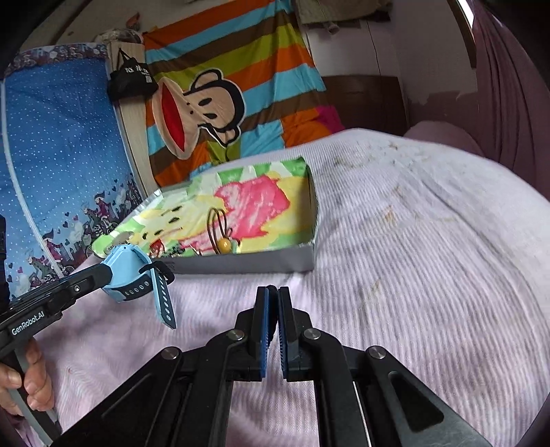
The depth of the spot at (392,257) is six inches.
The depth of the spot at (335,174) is thirteen inches.
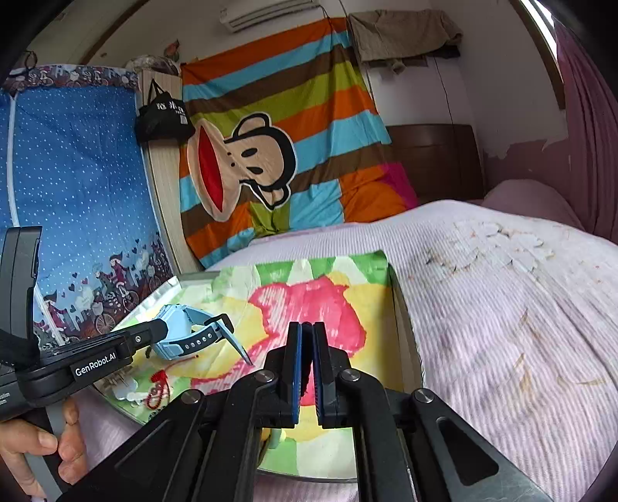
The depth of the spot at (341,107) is forty-five inches.
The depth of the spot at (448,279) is nine inches.
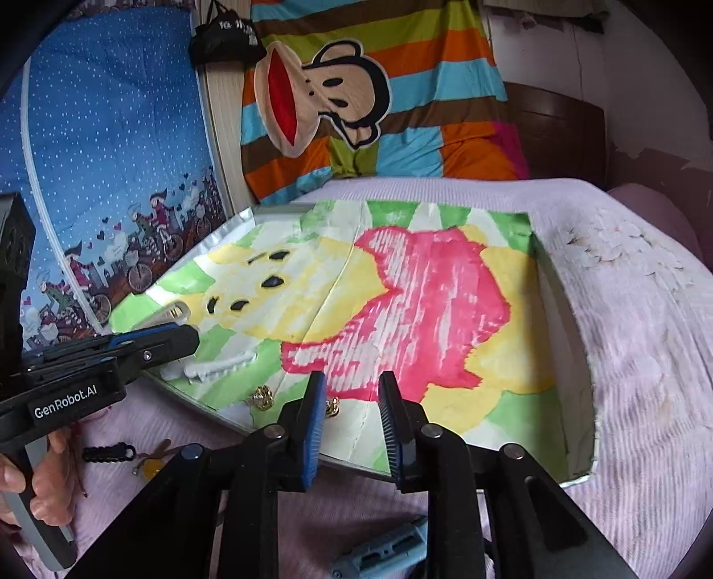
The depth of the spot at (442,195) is twelve inches.
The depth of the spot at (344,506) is four inches.
